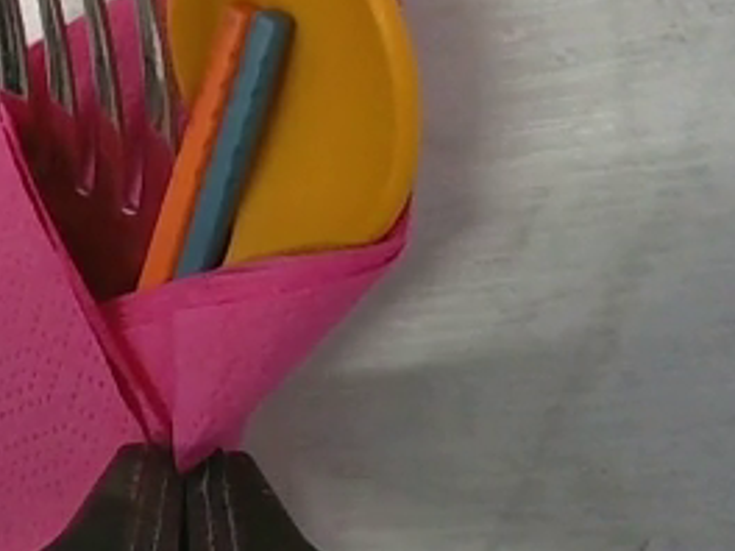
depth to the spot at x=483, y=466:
6.0 in
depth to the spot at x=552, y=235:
5.5 in
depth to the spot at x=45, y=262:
5.5 in
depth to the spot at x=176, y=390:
5.0 in
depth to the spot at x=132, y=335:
5.3 in
